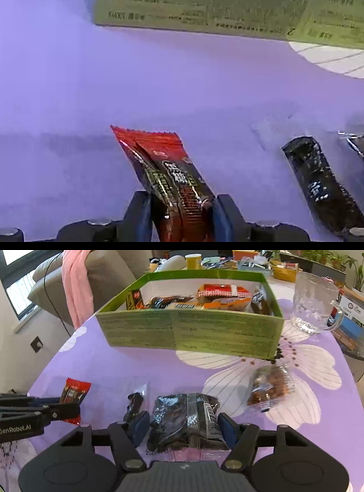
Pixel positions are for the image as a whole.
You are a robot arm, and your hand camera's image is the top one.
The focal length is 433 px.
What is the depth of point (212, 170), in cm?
20.8
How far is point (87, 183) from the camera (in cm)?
19.0
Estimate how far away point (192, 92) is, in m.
0.239
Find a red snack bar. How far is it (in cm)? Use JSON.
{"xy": [174, 184], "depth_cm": 14.6}
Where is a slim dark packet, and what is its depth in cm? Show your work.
Location: (323, 184)
Endpoints: (305, 199), (336, 179)
Span in the image = √((336 − 305)² + (199 − 179)²) = 37 px
Physical span ≈ 1.8 cm
Depth = focal length × physical span ÷ span in the image = 433 × 1.8 ÷ 37 = 21.1 cm
